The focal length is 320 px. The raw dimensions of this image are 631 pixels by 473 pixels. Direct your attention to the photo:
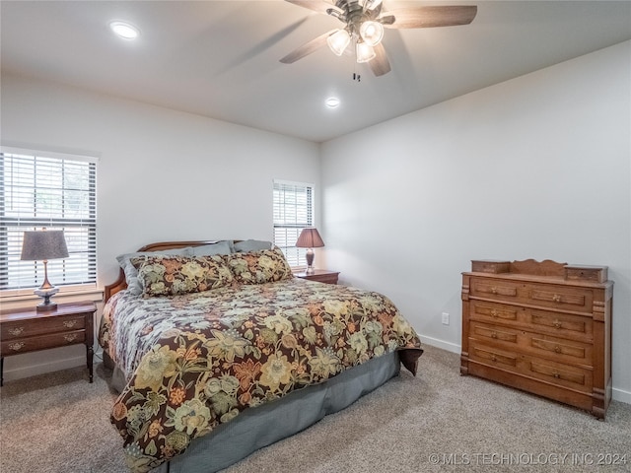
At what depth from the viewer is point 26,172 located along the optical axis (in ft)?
9.30

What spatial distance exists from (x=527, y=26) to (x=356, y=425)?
9.46 ft

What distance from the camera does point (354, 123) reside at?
13.3 ft

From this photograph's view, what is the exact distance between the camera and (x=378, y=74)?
2268 millimetres

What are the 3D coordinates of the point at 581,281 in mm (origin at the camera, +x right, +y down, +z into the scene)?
(1869, 315, 2242)

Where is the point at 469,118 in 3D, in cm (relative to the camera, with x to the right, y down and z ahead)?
(155, -118, 320)

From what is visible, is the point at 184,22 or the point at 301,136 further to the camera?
the point at 301,136

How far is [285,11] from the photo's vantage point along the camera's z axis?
199 cm

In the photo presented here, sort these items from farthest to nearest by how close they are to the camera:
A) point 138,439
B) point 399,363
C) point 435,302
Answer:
point 435,302
point 399,363
point 138,439

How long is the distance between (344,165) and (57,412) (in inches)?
154

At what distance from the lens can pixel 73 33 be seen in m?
2.18

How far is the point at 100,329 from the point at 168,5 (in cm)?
264

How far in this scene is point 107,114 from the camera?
3189 millimetres

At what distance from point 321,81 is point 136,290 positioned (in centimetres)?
246

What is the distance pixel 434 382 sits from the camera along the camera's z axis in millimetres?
2629

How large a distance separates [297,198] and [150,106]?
2.17 metres

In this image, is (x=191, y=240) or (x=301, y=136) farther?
(x=301, y=136)

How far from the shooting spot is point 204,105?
3455 millimetres

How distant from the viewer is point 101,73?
8.96 ft

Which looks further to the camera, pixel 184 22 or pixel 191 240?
pixel 191 240

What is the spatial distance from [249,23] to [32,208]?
253cm

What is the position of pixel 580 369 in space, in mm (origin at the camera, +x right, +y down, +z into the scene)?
(1821, 912, 2193)

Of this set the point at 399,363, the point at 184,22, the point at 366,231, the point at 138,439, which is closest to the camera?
the point at 138,439
